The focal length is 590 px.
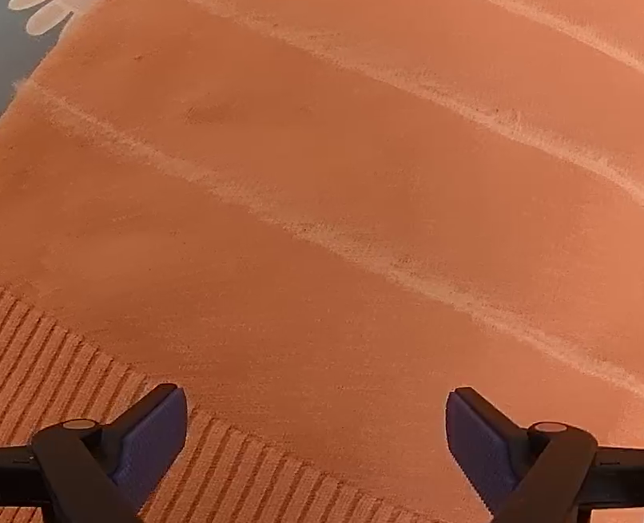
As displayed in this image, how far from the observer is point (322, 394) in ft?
0.640

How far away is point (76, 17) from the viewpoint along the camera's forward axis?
264 mm

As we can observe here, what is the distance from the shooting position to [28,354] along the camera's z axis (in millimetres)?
189

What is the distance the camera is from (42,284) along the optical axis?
20.0 cm

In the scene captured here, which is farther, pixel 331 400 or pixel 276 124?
pixel 276 124

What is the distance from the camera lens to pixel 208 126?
234 millimetres

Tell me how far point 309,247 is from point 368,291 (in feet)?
0.088

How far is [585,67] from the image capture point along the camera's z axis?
275mm

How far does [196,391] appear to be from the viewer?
0.627 ft

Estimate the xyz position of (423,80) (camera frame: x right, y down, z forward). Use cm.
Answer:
(4.6, -8.2, 25.8)

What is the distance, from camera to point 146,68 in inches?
9.52

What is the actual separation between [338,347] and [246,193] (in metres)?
0.068

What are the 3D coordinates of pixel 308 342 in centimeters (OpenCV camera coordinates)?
(-0.5, 2.8, 20.2)

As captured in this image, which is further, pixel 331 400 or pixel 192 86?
pixel 192 86

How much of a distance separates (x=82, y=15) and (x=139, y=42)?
0.036 metres

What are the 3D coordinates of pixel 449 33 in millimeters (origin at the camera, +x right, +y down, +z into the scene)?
(62, -112, 273)

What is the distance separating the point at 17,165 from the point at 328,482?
170 millimetres

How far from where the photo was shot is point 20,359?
188 millimetres

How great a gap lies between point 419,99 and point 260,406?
0.484 feet

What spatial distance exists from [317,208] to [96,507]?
16.3 cm

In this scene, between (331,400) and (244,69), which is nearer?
(331,400)
